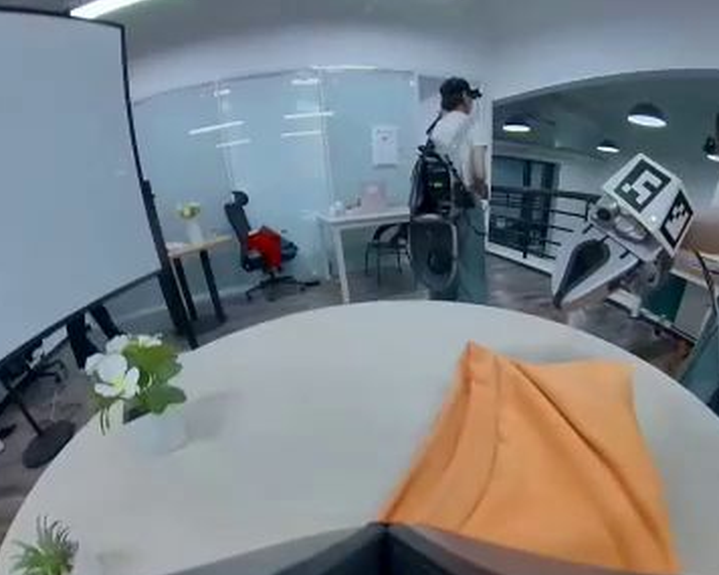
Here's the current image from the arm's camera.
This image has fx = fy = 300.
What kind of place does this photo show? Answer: An office
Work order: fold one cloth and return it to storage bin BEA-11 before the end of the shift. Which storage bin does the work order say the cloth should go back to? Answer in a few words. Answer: Bin BEA-11
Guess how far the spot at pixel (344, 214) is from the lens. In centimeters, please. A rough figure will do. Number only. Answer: 291
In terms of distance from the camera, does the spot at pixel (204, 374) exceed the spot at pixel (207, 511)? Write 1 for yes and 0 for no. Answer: 1
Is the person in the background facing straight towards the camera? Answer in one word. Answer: No
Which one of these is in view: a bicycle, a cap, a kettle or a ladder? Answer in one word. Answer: Cap
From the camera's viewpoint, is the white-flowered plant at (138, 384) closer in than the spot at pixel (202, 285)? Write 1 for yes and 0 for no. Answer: 1
